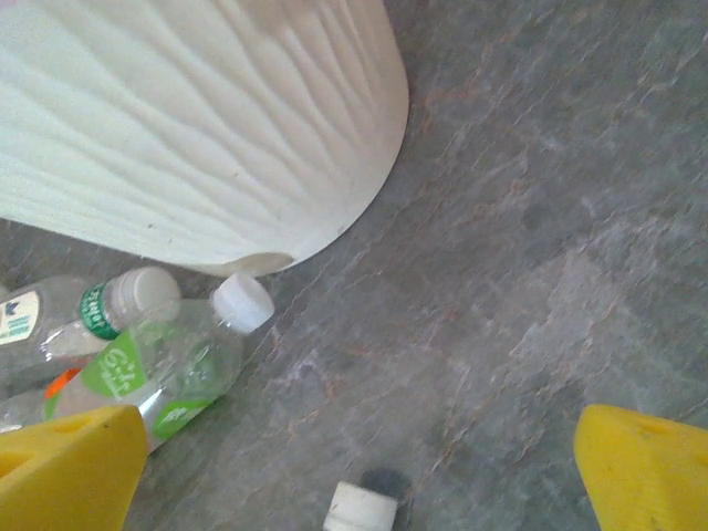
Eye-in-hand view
Please estimate the fingertips' distance from the bottle seen at (173, 362). In millimeters, please.
Approximately 166 mm
Which way should I jog the tool to line it up with the white label seen at (20, 310), left or right?
Left
Give the along-axis distance from the fingertip plane to the white label seen at (20, 310). In millimeters, please.
Approximately 169 mm
